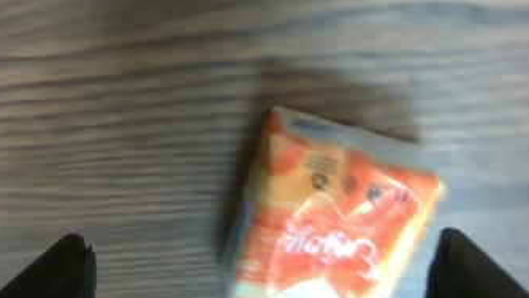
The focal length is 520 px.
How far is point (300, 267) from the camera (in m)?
0.158
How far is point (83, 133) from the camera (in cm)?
18.1
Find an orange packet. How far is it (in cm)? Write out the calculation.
Position in the image: (342, 194)
Opposite edges: (243, 210), (406, 263)
Span in the image = sqrt((406 - 243)^2 + (263 - 210)^2) = 171 px
Actual span ≈ 5.2 cm
Distance from the camera = focal length * actual span / span in the image = 520 * 5.2 / 171 = 15.8 cm
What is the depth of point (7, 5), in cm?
16.6
